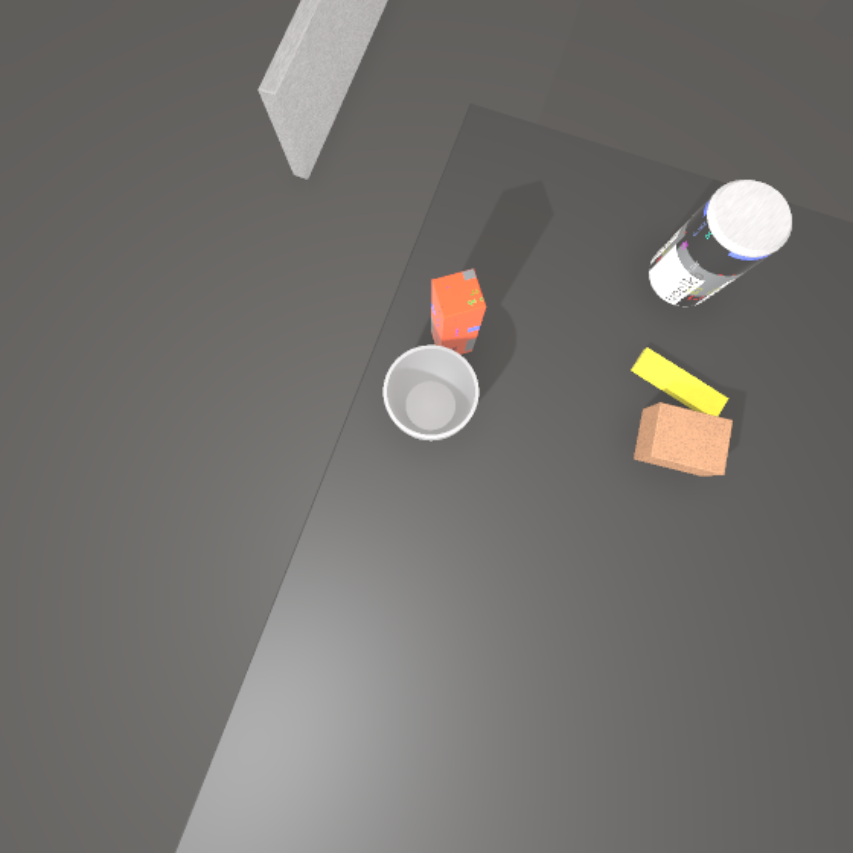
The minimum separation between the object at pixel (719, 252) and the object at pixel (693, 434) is 12.3 cm.
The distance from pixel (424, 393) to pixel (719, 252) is 29.9 cm.
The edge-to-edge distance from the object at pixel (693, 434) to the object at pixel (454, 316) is 19.2 cm.
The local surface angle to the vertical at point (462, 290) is 90 deg.
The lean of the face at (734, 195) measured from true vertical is 90 deg.
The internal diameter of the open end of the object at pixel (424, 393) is 8.1 cm.
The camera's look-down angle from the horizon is 81 deg.
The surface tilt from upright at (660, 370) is 90 deg.
